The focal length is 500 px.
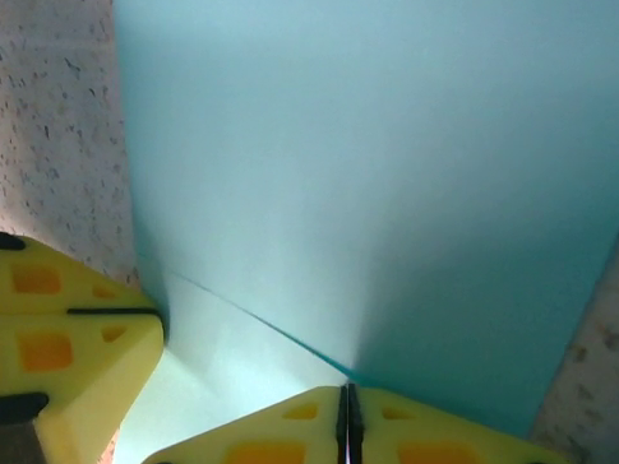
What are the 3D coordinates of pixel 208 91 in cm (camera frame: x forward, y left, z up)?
(9.8, 1.9, 2.7)

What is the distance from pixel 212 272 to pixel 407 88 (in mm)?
62

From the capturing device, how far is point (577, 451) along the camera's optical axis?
7.0 cm

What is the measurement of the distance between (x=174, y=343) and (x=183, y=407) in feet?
0.07

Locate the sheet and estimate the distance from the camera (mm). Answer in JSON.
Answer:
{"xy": [416, 144], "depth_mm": 73}

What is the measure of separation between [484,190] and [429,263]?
0.01 m

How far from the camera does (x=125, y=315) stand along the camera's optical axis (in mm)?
120

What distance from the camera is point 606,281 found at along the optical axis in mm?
62

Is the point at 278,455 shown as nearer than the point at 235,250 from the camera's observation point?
Yes

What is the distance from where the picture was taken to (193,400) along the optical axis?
13.3 cm

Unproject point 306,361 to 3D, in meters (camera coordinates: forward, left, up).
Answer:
(0.101, 0.000, -0.026)

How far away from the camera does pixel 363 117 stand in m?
0.08

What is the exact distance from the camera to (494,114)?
0.213 feet

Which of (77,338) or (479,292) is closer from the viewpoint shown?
(479,292)

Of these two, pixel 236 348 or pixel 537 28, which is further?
pixel 236 348

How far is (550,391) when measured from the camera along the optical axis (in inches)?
2.78

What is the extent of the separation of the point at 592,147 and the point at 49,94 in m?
0.13

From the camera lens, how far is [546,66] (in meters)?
0.06
